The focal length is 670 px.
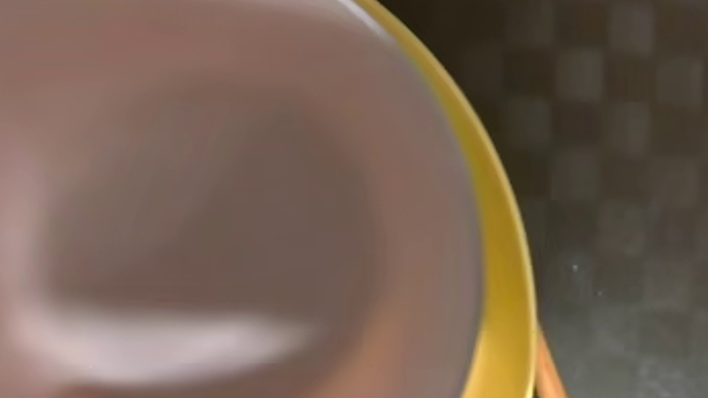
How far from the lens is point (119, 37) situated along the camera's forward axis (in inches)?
6.33

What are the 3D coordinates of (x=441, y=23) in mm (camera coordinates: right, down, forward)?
(22, -43, 163)

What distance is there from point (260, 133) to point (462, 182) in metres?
0.051

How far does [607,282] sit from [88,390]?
128 millimetres

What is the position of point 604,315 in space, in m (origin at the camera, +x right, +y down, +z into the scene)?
(0.061, 0.028, 0.160)

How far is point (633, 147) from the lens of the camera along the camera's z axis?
0.525ft

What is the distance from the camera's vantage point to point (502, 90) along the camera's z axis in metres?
0.162

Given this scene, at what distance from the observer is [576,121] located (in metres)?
0.161

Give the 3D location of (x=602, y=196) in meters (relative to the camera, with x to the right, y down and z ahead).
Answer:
(0.061, 0.000, 0.160)

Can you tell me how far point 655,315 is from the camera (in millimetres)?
159

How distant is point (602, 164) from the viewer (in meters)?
0.160

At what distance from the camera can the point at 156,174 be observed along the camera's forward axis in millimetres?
165

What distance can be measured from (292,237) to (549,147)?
66mm

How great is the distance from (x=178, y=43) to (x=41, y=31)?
0.031 metres

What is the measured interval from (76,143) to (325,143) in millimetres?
61

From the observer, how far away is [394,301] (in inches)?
6.14

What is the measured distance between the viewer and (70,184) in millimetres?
164

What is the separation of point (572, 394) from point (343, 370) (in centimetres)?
5.6
